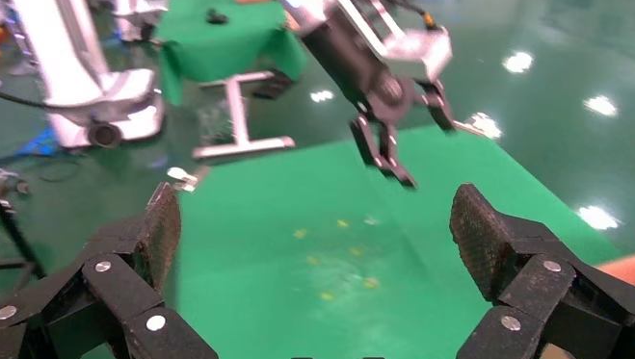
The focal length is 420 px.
**Question:** Which one is closer to the lens, the spot at pixel [208, 214] or the spot at pixel [363, 295], in this image?
A: the spot at pixel [208, 214] B: the spot at pixel [363, 295]
**Answer:** B

**Question:** Please report the distance between the lens and the spot at pixel [142, 160].
A: 2.19 m B: 1.13 m
**Answer:** A

**Question:** Who is nearer to the camera, the spot at pixel [424, 247] or the spot at pixel [110, 157]?
A: the spot at pixel [110, 157] B: the spot at pixel [424, 247]
**Answer:** B

**Question:** i need the depth for the spot at pixel [56, 222]
A: 1.81 m B: 0.97 m
**Answer:** A

**Question:** distance camera the spot at pixel [127, 138]
A: 7.16 m B: 2.28 m C: 4.04 m
**Answer:** B

